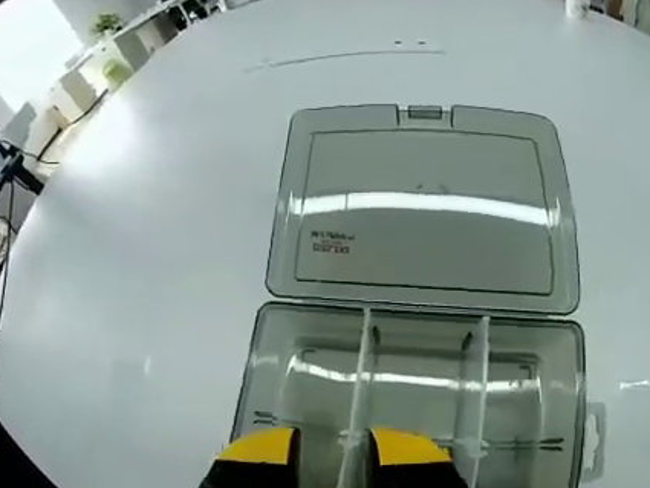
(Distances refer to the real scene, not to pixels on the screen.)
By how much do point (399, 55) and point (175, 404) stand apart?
0.46 metres

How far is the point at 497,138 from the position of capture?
15.9 cm

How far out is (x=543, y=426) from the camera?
0.410 ft

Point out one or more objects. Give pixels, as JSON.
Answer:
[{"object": "clear plastic box", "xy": [542, 419]}, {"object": "thin clear divider", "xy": [355, 366]}]

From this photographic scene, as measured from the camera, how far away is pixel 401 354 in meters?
0.17

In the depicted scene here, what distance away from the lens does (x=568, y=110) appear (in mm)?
260

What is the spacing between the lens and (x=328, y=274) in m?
0.16

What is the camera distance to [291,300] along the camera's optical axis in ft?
0.54

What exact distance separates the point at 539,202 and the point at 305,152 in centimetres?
13.5

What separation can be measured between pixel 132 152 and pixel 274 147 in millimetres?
253

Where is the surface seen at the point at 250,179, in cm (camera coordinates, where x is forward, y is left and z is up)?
(28.3, 6.7, 5.9)

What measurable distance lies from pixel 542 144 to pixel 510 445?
0.17 metres

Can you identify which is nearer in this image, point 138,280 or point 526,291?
point 526,291

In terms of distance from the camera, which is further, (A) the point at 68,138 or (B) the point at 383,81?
(A) the point at 68,138

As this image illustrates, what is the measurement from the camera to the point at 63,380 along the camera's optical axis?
213mm

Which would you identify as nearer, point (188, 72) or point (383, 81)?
point (383, 81)

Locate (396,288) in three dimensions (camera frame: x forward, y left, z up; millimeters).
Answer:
(148, -34, -20)

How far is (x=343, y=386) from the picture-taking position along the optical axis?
16.7cm
